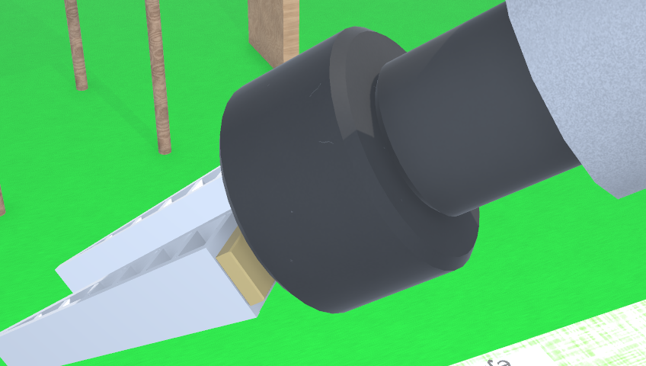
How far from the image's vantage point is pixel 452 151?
0.868ft

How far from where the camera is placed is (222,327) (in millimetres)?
1598

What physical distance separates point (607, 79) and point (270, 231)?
0.104 metres

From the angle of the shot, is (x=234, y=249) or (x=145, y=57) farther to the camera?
(x=145, y=57)

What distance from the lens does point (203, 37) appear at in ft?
8.460

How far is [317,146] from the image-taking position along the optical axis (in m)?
0.266

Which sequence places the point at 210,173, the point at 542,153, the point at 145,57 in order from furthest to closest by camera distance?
1. the point at 145,57
2. the point at 210,173
3. the point at 542,153

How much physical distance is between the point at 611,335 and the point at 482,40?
0.411 metres

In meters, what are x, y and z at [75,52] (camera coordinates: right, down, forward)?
(-0.584, -0.309, 2.252)

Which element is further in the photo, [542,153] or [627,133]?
[542,153]

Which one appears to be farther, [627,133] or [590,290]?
[590,290]

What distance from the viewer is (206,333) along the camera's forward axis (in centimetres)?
158.4

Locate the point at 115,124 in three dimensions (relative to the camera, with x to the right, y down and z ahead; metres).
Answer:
(-0.473, -0.133, 2.171)

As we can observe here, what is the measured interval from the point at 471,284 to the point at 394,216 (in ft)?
4.826

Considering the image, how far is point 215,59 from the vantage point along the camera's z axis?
2468mm

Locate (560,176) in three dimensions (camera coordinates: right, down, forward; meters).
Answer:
(0.501, -0.014, 2.014)

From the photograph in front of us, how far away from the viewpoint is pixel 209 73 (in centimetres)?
239.7

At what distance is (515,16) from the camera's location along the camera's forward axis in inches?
9.46

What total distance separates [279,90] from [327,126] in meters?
0.026

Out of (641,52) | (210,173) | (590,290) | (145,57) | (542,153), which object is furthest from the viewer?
(145,57)

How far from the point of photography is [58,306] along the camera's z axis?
0.338m

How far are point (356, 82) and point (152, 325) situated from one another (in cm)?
10.5

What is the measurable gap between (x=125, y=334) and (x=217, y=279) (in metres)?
0.053
